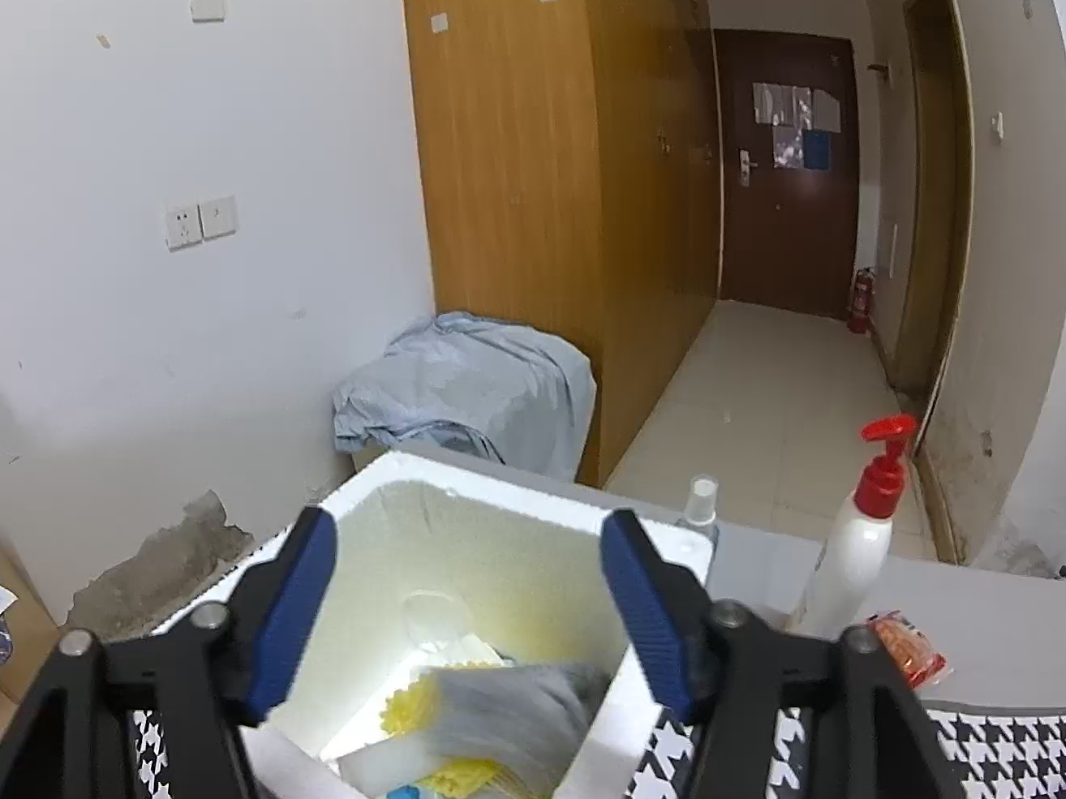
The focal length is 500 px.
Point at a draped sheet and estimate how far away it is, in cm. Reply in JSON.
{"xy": [466, 387], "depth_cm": 123.8}
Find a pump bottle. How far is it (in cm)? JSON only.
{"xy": [859, 540], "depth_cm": 19.0}
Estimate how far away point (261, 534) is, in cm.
122.0
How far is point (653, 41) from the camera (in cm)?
142.0
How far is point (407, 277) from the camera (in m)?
1.515
